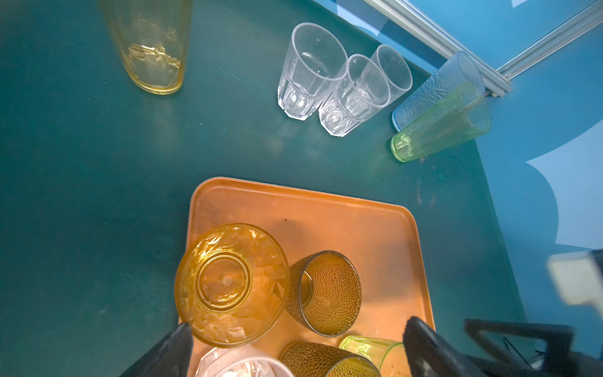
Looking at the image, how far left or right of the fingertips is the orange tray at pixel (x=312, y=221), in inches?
Right 1.0 inches

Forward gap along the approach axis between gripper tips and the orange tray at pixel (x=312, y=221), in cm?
19.9 centimeters

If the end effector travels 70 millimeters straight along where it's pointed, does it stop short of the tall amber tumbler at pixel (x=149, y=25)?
Yes

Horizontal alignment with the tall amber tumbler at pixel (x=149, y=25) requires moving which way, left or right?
Left

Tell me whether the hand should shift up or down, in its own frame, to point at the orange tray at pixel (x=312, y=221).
Down

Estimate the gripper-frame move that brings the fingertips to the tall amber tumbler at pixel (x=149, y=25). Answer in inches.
Left 4.8 inches, up 5.4 inches and forward 6.5 inches

